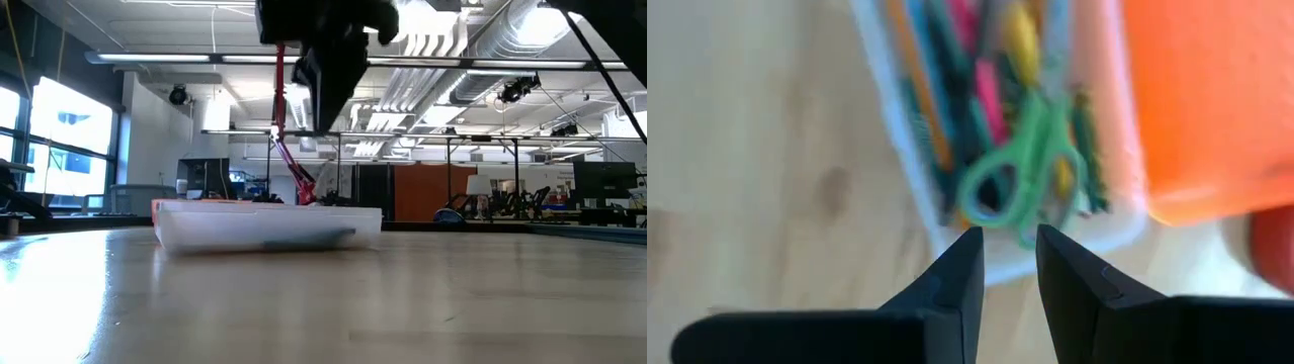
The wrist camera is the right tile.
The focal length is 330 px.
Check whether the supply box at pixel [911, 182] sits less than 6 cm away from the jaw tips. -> Nope
